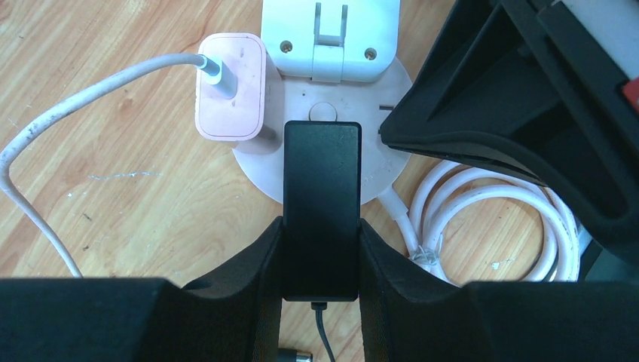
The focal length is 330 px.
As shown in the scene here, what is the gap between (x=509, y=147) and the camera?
8.2cm

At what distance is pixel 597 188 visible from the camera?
0.064 metres

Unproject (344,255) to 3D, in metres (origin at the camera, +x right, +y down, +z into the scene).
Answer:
(0.007, 0.027, 0.123)

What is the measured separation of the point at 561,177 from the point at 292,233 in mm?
85

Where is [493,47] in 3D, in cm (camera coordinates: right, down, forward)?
(5.4, -4.4, 10.3)

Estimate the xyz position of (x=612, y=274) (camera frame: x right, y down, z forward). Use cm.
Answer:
(17.3, 5.4, 19.3)

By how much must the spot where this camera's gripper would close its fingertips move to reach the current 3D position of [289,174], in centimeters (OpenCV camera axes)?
(-1.3, -2.2, -2.6)

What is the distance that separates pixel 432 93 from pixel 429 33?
9.1cm

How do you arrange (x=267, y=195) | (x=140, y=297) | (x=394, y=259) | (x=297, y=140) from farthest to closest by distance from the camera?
(x=267, y=195) > (x=297, y=140) > (x=394, y=259) > (x=140, y=297)

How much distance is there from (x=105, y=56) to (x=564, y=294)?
24.6cm

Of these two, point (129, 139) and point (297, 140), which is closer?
point (297, 140)

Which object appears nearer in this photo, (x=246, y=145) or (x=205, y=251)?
(x=246, y=145)

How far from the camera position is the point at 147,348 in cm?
3.7

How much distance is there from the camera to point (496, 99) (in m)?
0.101

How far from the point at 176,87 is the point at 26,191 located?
109mm

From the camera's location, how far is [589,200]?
62 mm

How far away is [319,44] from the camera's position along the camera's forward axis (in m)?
0.152

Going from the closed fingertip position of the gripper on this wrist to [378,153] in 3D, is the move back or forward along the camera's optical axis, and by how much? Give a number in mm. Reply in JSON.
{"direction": "forward", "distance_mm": 20}

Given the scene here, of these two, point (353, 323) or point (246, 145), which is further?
point (353, 323)

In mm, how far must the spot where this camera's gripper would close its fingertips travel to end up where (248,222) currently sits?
65

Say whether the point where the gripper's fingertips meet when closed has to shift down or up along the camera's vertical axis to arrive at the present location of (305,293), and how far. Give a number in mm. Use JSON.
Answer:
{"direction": "down", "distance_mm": 23}

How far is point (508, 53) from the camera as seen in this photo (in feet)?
0.341

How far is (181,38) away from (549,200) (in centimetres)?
24.6

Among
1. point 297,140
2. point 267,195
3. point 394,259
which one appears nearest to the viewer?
point 394,259

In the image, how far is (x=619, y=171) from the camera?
0.055 m

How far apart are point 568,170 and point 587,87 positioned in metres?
0.020

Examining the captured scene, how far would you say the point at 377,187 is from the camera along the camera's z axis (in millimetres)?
171
